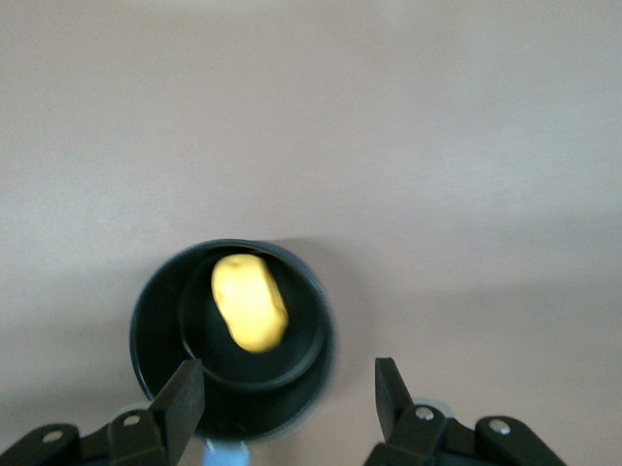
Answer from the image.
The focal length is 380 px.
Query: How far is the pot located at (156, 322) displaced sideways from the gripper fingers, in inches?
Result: Maybe 5.0 inches left.
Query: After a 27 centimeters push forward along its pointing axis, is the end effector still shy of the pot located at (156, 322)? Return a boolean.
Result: false
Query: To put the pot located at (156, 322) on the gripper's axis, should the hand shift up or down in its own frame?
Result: Go down.
